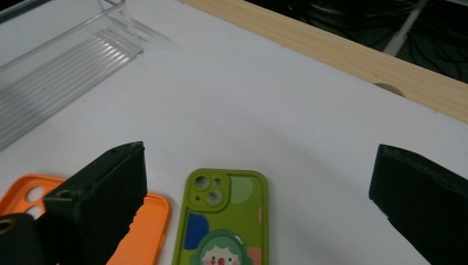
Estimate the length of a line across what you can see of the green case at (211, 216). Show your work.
Real span ≈ 7.3 cm
Edges: (180, 216), (267, 216)
Span in the image = 267 − 180 = 87 px
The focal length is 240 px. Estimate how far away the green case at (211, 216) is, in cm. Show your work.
Distance = focal length × real span ÷ span in the image = 240 × 7.3 ÷ 87 = 20.1 cm
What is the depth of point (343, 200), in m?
0.217
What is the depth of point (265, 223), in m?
0.198
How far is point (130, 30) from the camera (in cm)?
34.1
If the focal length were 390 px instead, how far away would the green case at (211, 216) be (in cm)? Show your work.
Distance = focal length × real span ÷ span in the image = 390 × 7.3 ÷ 87 = 32.7 cm
